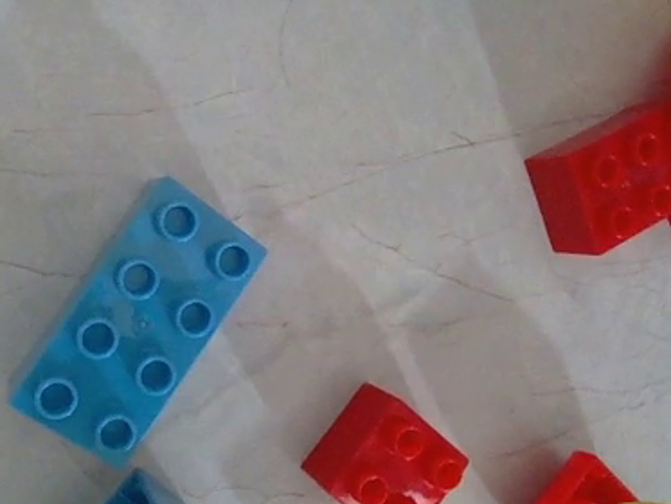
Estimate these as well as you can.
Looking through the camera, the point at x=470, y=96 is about 217 millimetres away.
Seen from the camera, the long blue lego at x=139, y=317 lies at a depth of 160 millimetres.
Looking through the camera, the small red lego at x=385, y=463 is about 189 millimetres away.
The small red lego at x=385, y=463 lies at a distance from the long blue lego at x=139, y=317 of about 77 millimetres.
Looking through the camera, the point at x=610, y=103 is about 240 millimetres away.
